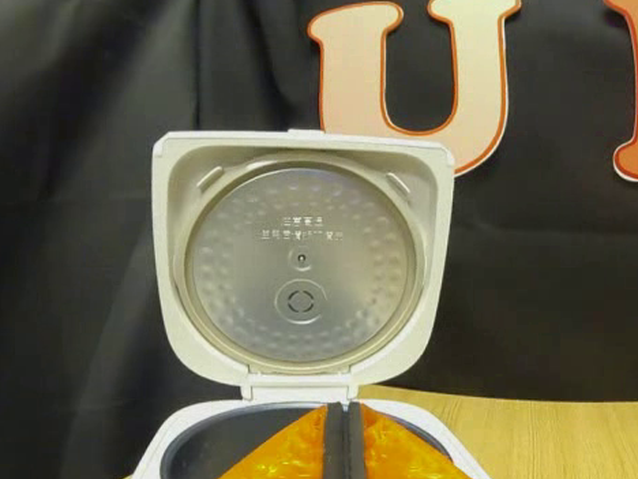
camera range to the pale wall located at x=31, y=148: Can't see any pale wall
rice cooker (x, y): x=303, y=268
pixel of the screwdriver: Screwdriver not found
